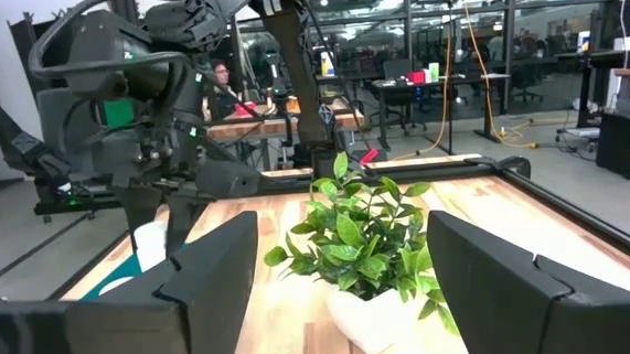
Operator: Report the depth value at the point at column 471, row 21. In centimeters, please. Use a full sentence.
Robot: The camera is separated from the point at column 471, row 21 by 391.0 cm.
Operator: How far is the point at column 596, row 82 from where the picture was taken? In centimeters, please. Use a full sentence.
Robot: From where the picture was taken, the point at column 596, row 82 is about 352.6 cm away.
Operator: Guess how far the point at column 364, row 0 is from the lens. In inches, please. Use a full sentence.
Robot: The point at column 364, row 0 lies at roughly 155.7 in from the camera.
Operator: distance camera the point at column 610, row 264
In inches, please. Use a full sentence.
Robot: In camera coordinates, the point at column 610, row 264 has a depth of 17.0 in.
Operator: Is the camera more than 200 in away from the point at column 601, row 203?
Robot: no
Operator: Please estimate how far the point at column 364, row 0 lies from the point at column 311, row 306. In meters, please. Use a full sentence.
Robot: In the real scene, the point at column 364, row 0 and the point at column 311, row 306 are separated by 4.159 m, point to point.
